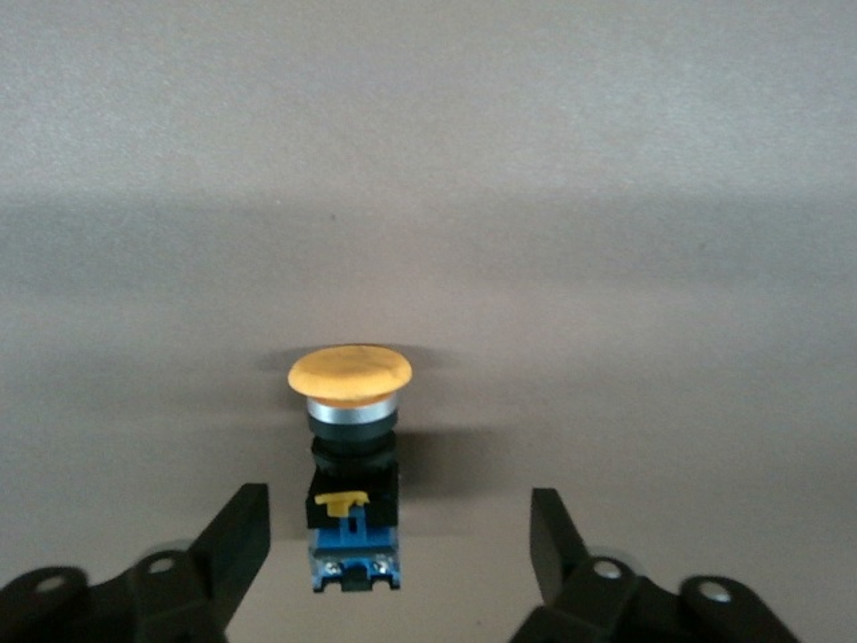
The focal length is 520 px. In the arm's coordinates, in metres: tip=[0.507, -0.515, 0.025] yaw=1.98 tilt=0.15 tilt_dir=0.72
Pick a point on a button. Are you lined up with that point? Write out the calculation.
Button: at (351, 457)
Where the gripper would land: (400, 522)
Error right in the image ≈ -0.015 m
Error up in the image ≈ 0.021 m
Image right, in the arm's axes = (cos(yaw), sin(yaw)) = (cos(1.98), sin(1.98)) = (-0.398, 0.917)
Image up, in the arm's axes = (-sin(yaw), cos(yaw)) = (-0.917, -0.398)
Move = error right × image right + error up × image up = -0.015 × (-0.398, 0.917) + 0.021 × (-0.917, -0.398) = (-0.013, -0.022) m
Goal = tip + move = (0.507, -0.515) + (-0.013, -0.022) = (0.494, -0.537) m
Length of the move = √((-0.013)² + (-0.022)²) = 0.026 m
Lined up (within 0.02 m)? 0.026 ≥ 0.02, so no
